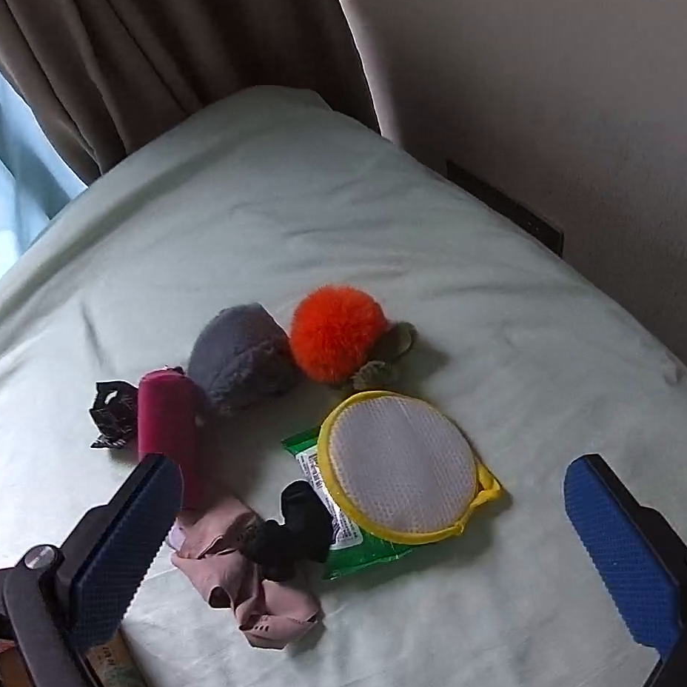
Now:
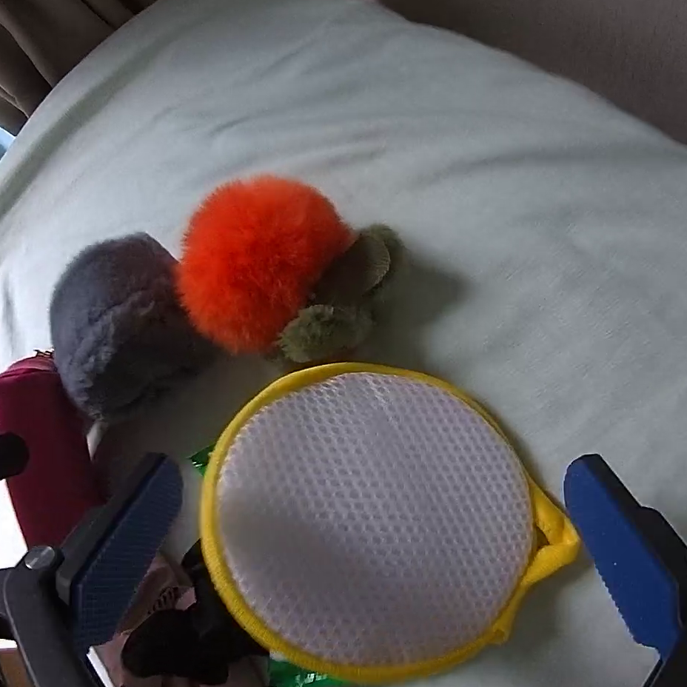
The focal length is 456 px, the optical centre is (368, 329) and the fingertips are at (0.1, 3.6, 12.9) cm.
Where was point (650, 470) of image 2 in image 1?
[541, 458]
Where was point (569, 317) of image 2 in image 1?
[501, 378]
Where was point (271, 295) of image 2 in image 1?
[349, 353]
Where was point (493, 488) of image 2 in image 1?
[457, 460]
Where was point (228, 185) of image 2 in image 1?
[326, 288]
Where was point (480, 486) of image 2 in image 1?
[451, 458]
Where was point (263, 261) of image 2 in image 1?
[348, 335]
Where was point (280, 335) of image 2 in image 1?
[356, 373]
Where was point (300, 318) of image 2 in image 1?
[367, 365]
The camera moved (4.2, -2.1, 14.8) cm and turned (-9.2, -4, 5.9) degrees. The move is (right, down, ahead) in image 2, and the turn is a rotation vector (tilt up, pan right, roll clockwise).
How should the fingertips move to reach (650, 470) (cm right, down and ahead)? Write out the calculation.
Same point in image 1: (541, 458)
Lens distortion: too large to triangulate
Estimated depth ≈ 13.1 cm
Right of the camera ≈ 9.8 cm
Down from the camera ≈ 4.9 cm
Offset = (right, down, depth) - fingertips = (9.8, 4.9, 13.1) - (0.1, 3.6, 12.9) = (9.7, 1.3, 0.2) cm
Between the fingers? no
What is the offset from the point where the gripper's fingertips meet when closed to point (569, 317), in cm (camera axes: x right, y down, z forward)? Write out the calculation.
Same point in image 1: (501, 378)
Lens distortion: too large to triangulate
Estimated depth ≈ 16.1 cm
Right of the camera ≈ 7.6 cm
Down from the camera ≈ -0.5 cm
Offset = (right, down, depth) - fingertips = (7.6, -0.5, 16.1) - (0.1, 3.6, 12.9) = (7.5, -4.1, 3.2) cm
Between the fingers? no
